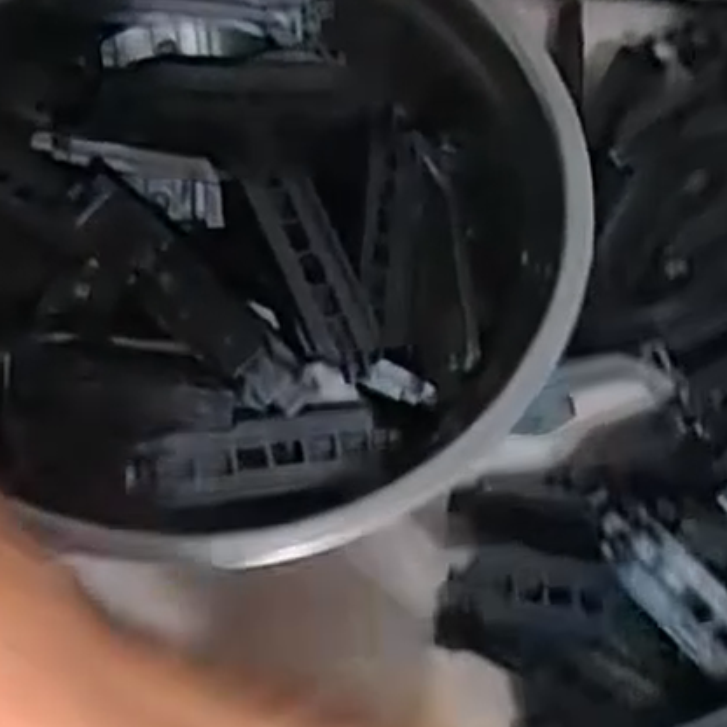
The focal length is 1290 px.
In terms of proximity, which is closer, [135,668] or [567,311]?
[135,668]

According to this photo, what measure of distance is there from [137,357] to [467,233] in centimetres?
10.0

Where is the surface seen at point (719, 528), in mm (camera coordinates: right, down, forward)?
(94, 44, 339)

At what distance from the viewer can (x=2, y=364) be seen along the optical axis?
1.066 feet

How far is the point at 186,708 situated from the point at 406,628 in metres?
0.123

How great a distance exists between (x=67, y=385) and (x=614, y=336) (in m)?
0.150

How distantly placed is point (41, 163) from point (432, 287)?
0.110 m

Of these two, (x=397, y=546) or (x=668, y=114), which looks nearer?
(x=397, y=546)

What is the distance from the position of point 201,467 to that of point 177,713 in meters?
0.099

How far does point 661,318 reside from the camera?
0.367 metres

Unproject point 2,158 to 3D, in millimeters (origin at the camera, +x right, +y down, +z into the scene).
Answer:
(-97, -55, 353)

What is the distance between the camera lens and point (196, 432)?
1.067 feet

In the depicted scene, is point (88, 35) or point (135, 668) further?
point (88, 35)

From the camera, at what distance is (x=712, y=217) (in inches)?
15.30

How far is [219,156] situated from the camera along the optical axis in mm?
347

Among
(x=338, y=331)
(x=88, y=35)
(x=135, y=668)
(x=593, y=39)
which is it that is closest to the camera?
(x=135, y=668)

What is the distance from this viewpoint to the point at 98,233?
34.6cm

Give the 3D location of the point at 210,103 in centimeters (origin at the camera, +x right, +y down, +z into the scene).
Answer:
(-4.1, -6.9, 34.9)

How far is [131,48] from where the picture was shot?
371 millimetres

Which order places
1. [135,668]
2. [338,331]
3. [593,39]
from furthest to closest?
[593,39] → [338,331] → [135,668]

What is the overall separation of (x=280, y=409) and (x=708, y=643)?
12.7cm

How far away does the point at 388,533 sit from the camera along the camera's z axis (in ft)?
1.151

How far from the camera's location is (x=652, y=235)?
1.262ft
